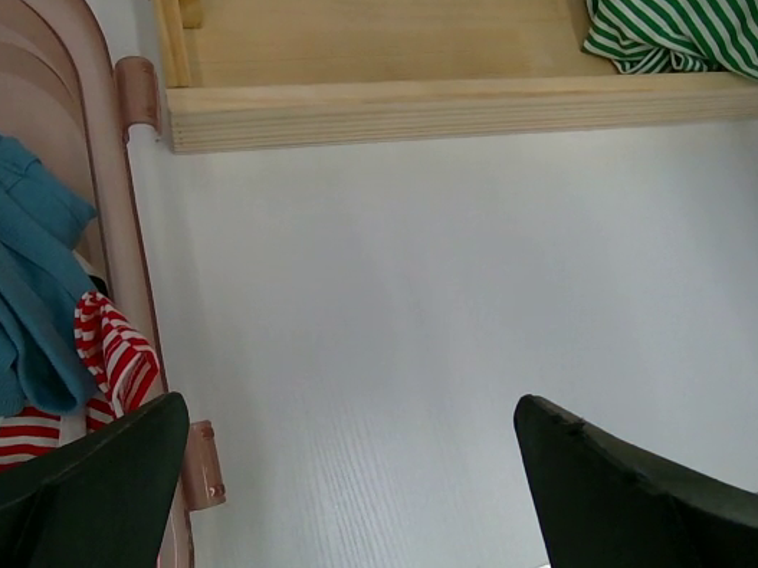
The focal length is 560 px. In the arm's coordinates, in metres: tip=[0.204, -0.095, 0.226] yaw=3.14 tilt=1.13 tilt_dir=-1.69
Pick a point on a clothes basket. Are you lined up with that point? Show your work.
Clothes basket: at (110, 200)
Where the gripper would land if lowered straight down: (276, 446)
Gap right in the image ≈ -0.095 m
Gap up in the image ≈ 0.111 m
Image right, in the arm's axes = (cos(yaw), sin(yaw)) = (cos(3.14), sin(3.14)) = (-1.000, 0.002)
Image up, in the arm's axes = (-sin(yaw), cos(yaw)) = (-0.002, -1.000)
Move = gap right * image right + gap up * image up = -0.095 * (-1.000, 0.002) + 0.111 * (-0.002, -1.000) = (0.095, -0.111) m
Goal = tip + move = (0.204, -0.095) + (0.095, -0.111) = (0.299, -0.206) m
Distance to move = sqrt(0.095^2 + (-0.111)^2) = 0.146 m
Lined up (within 0.02 m)? 0.146 >= 0.02, so no
